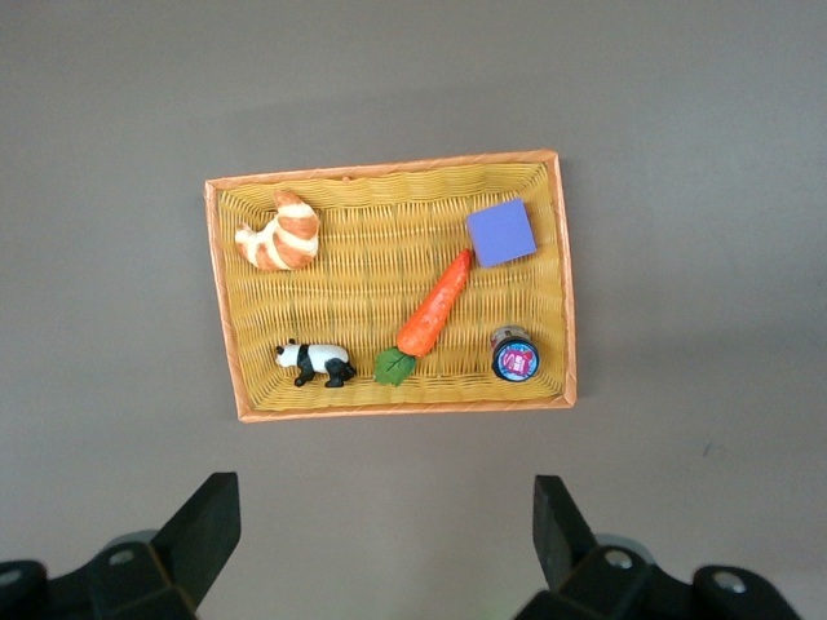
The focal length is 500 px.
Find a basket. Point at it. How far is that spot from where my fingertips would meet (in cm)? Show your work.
Where the fingertips would meet: at (386, 504), depth ≈ 16.4 cm
Basket: at (392, 218), depth ≈ 61.3 cm
Ahead = object depth - fingertip depth = 61.3 - 16.4 = 44.9 cm
Right of the fingertips ≈ -2.1 cm
Down from the fingertips ≈ -18.0 cm
Straight-line distance = sqrt(ahead^2 + right^2 + down^2) = sqrt(44.9^2 + (-2.1)^2 + (-18.0)^2) = 48.4 cm
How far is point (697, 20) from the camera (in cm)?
56.4
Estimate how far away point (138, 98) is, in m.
0.621
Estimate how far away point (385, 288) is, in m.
0.625
